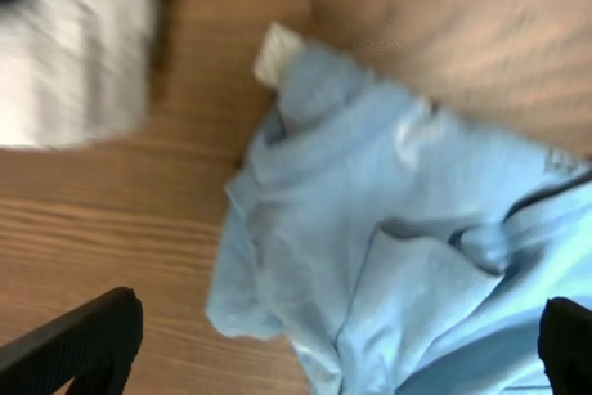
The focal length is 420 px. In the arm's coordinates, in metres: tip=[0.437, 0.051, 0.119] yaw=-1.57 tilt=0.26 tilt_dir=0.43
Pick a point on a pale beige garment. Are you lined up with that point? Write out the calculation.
Pale beige garment: at (40, 59)
Spot straight below the gripper: (367, 182)
Error right in the picture: about -0.109 m
Error up in the picture: about 0.056 m
Picture right, in the arm's axes = (cos(yaw), sin(yaw)) = (cos(-1.57), sin(-1.57)) = (0.001, -1.000)
Picture up, in the arm's axes = (-sin(yaw), cos(yaw)) = (1.000, 0.001)
Move = error right * picture right + error up * picture up = -0.109 * (0.001, -1.000) + 0.056 * (1.000, 0.001) = (0.056, 0.109) m
Goal = tip + move = (0.437, 0.051) + (0.056, 0.109) = (0.493, 0.160) m
Distance to move = sqrt(0.056^2 + 0.109^2) = 0.123 m
Lined up (within 0.02 m)? 0.123 >= 0.02, so no
